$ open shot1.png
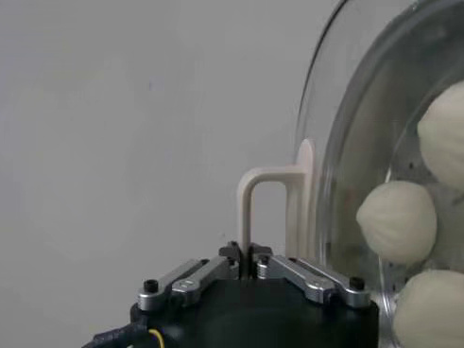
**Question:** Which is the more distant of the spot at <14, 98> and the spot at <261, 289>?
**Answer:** The spot at <14, 98>

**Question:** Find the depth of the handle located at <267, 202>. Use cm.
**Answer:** 49.3 centimeters

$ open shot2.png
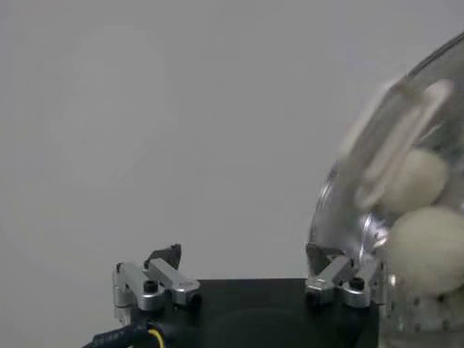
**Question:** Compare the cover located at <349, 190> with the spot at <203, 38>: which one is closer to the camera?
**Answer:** The cover located at <349, 190>

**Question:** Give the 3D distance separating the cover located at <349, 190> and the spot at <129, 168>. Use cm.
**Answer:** 35.4 centimeters

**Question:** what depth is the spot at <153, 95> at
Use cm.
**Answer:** 51.9 centimeters

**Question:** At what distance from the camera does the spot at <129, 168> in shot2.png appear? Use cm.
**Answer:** 53.0 centimeters

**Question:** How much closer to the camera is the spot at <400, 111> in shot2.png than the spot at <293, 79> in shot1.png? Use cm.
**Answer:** 12.9 centimeters

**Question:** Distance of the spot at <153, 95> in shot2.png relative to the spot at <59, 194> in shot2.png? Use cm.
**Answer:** 23.6 centimeters

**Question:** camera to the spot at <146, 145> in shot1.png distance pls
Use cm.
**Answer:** 48.6 centimeters

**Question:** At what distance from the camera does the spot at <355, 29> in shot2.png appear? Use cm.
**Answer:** 52.8 centimeters

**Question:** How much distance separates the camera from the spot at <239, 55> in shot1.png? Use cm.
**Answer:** 47.2 centimeters

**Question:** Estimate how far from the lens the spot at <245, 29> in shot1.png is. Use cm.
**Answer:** 46.8 centimeters

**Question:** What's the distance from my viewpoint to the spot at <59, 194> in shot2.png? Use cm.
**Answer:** 52.7 centimeters

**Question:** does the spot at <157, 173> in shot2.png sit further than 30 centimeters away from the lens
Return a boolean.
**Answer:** True

